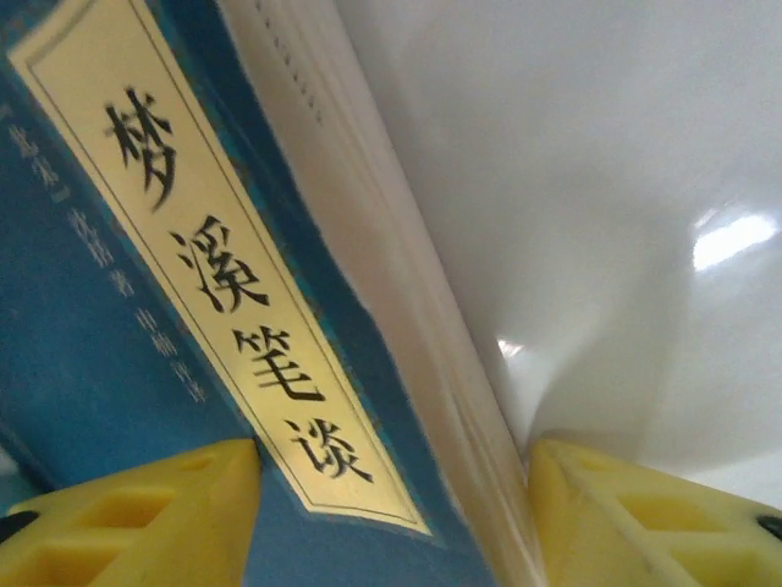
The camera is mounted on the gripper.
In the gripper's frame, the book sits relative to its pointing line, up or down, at 0.042m up.
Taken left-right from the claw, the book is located 0.028m to the left.
